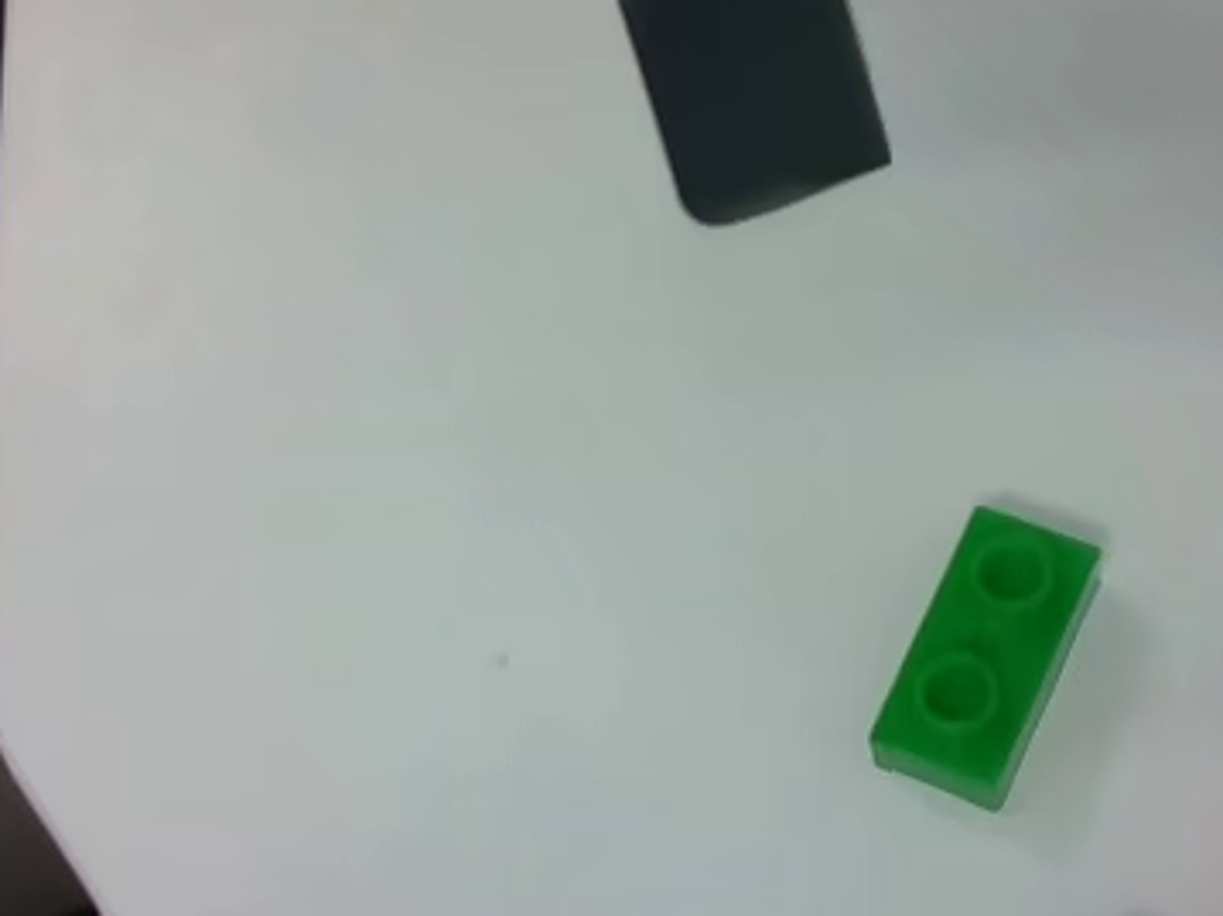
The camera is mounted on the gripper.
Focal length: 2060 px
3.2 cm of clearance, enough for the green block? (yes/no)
Yes
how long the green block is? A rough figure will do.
3 cm
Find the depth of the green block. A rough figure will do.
23 cm
